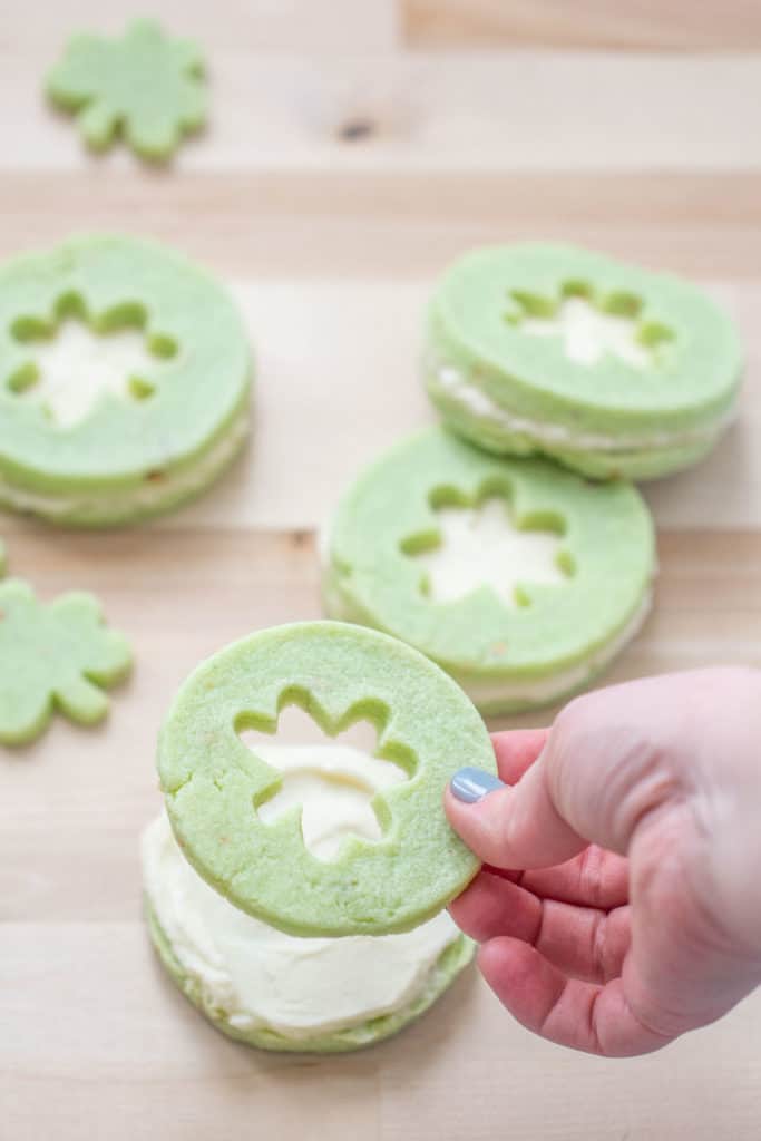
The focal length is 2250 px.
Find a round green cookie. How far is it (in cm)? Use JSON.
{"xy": [246, 781], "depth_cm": 43.3}
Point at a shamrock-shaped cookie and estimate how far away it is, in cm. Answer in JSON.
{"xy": [133, 88], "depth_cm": 61.8}
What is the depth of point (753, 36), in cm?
64.8
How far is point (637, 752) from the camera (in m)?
0.399
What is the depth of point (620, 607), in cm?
51.9
